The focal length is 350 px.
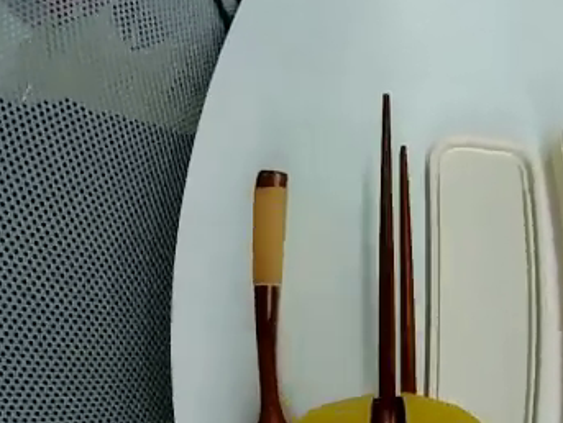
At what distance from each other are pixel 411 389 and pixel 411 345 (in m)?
0.021

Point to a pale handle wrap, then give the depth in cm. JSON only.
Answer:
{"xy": [270, 230], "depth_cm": 16.4}

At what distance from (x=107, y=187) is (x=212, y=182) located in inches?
2.33

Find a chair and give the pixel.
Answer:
[18,220]

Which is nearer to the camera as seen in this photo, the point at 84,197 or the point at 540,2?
the point at 84,197

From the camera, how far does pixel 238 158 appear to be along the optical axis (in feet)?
0.607

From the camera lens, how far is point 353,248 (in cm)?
15.7

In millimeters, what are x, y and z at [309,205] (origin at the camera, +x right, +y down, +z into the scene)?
(13, -3, 168)

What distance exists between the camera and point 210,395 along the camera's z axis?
153 mm

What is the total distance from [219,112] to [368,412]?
0.172 m

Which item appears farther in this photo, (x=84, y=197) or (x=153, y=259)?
(x=153, y=259)

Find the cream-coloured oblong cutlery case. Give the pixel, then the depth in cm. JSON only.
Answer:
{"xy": [485, 286], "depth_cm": 13.7}

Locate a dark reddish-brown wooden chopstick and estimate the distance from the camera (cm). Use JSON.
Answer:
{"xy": [386, 269], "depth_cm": 13.0}

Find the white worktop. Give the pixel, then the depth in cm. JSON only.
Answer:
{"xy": [493, 7], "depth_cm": 18.4}

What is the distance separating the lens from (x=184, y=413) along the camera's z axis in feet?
0.502

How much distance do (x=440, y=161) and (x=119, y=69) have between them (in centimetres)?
18.1

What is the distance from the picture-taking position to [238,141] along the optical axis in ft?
0.617

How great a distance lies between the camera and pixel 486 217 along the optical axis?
0.146 m

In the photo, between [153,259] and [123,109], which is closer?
[123,109]

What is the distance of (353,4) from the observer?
20.5cm

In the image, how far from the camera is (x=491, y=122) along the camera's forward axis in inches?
6.28

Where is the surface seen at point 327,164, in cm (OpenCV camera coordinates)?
(2.3, -2.3, 17.2)
